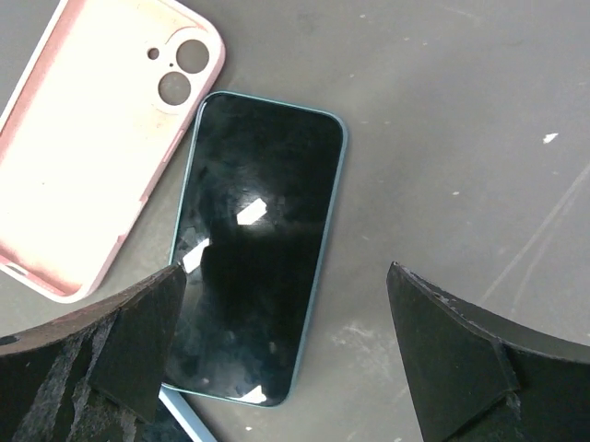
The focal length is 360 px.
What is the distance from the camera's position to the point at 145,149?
175mm

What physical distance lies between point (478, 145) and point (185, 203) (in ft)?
0.476

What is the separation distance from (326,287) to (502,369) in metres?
0.115

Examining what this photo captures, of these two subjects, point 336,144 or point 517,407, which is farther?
point 336,144

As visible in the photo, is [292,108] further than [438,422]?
Yes

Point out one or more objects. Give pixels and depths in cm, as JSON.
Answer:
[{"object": "open pink rubbery phone case", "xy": [93, 157], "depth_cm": 17.6}]

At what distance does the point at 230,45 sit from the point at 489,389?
0.171m

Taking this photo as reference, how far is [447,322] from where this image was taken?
0.307 feet

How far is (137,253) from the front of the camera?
18.2cm

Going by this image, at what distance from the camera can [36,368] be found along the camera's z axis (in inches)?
2.46

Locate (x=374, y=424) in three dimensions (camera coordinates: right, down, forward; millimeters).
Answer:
(42, 105, 188)

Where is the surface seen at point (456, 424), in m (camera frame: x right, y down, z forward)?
(0.040, 0.050, 0.089)

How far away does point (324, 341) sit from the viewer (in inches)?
7.25

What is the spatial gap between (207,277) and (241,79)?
9.8 centimetres

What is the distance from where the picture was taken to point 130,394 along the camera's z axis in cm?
9.9

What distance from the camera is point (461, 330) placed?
8.6 centimetres

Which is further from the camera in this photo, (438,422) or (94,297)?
(94,297)

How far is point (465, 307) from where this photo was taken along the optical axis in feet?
0.327
